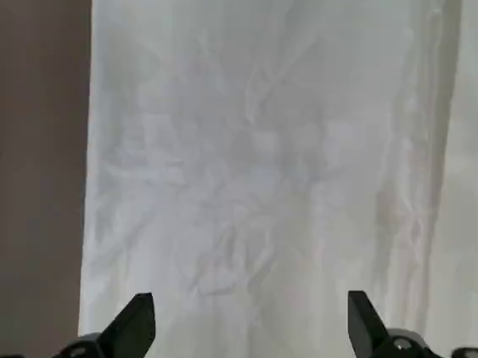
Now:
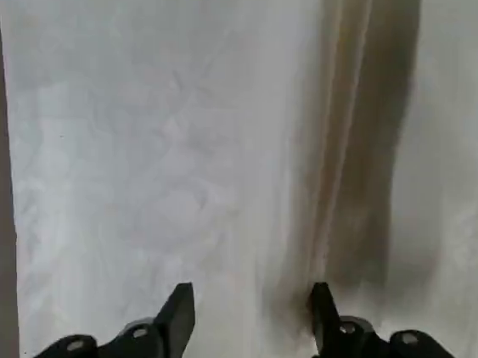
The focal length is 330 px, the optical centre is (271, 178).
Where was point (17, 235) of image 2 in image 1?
[86, 219]
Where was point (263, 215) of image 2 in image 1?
[346, 176]
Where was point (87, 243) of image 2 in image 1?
[163, 221]
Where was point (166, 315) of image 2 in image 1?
on the gripper
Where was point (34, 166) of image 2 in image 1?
[111, 157]
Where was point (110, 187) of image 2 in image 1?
[193, 168]
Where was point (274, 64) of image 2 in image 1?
[358, 60]
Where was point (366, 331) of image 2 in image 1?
on the gripper
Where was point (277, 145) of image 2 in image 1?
[360, 121]
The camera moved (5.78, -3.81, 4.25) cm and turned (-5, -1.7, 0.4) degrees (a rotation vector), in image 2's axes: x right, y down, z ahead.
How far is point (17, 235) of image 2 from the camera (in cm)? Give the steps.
Same point in image 1: (86, 219)
Lens distortion: small
Corrected for the turn = (86, 219) rotated by (5, 1.7, -0.4) degrees = (100, 191)
Disparity in x = 100 - 17 = 83 px
Pixels from centre = 100 - 271 = -171 px
Depth = (focal length * move right - pixels from centre * move ahead) / disparity = (330 * 5.78 - (-171) * 4.25) / 83 = (1907.4 - (-726.75)) / 83 = 2634.15 / 83 = 31.7 cm
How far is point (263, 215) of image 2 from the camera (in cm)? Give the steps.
Same point in image 1: (346, 176)
Lens distortion: small
Corrected for the turn = (346, 176) rotated by (5, 1.7, -0.4) degrees = (357, 146)
Disparity in x = 357 - 263 = 94 px
Pixels from centre = 357 - 271 = 86 px
Depth = (focal length * move right - pixels from centre * move ahead) / disparity = (330 * 5.78 - 86 * 4.25) / 94 = (1907.4 - 365.5) / 94 = 1541.9 / 94 = 16.4 cm
